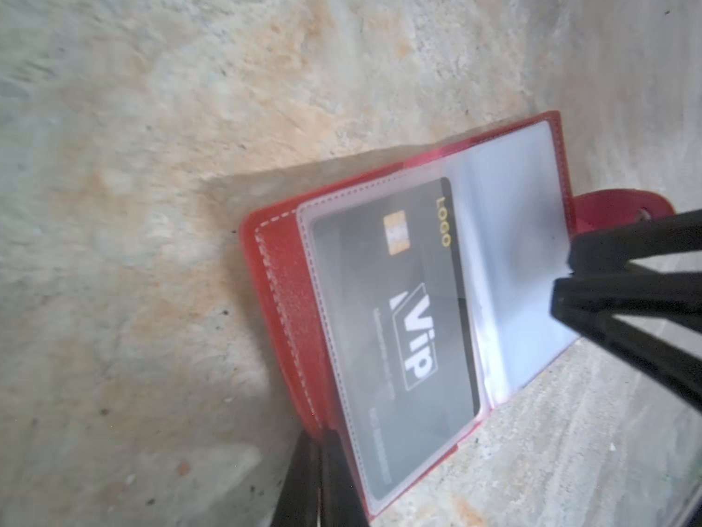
The side of the gripper that the black VIP card located at <396, 316> is on is the right.
In the end effector frame, the vertical misalignment between the approach axis and the black VIP card located at <396, 316> is 2.9 centimeters up.
Judging by eye, the black VIP card located at <396, 316> is 9.9 centimeters from the camera.
